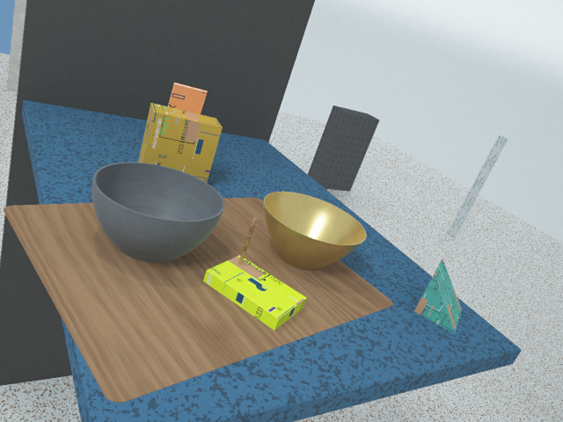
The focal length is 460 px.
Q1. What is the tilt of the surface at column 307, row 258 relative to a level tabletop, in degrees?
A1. approx. 56 deg

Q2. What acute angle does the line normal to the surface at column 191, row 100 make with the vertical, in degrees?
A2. approx. 78 deg

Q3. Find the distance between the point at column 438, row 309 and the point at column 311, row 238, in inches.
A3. approx. 8.1 in

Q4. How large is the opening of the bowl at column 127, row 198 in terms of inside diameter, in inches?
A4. approx. 5.8 in

